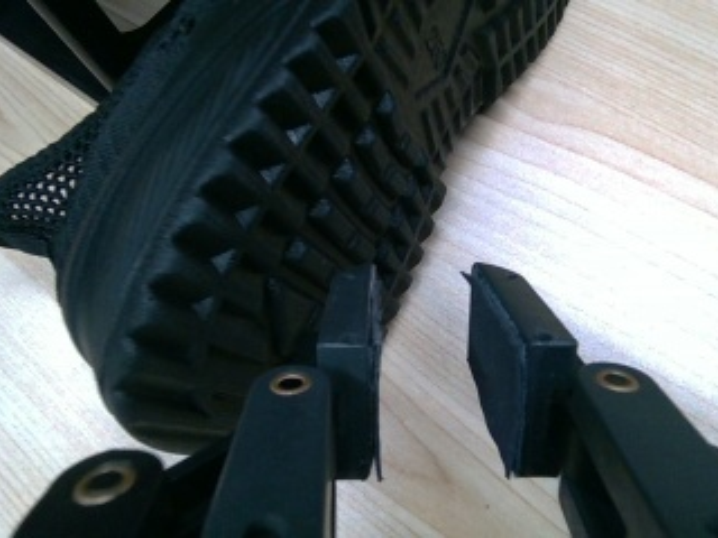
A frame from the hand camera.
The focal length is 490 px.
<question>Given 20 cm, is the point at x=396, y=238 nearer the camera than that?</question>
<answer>yes</answer>
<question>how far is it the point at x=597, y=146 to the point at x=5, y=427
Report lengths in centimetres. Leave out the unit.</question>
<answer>22.6</answer>
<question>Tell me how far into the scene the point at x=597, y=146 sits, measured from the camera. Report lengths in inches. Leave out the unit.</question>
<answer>6.7</answer>
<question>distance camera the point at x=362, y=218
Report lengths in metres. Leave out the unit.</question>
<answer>0.124</answer>
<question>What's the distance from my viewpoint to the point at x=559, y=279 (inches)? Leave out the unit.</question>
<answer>6.2</answer>
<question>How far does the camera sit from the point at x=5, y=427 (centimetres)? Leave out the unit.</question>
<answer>16.9</answer>
